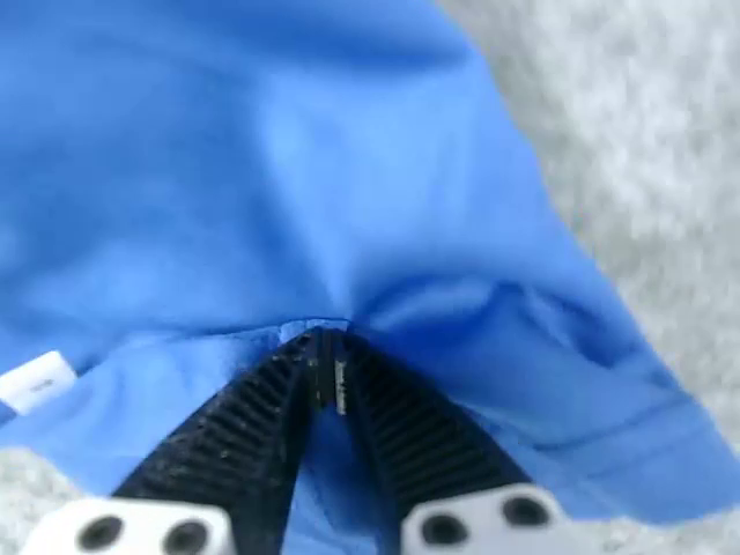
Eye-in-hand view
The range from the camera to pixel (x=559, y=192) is 110 mm.
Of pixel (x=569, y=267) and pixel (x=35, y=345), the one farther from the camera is pixel (x=35, y=345).
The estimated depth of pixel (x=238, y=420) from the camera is 99 mm.
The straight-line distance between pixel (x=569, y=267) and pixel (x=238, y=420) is 75 mm.
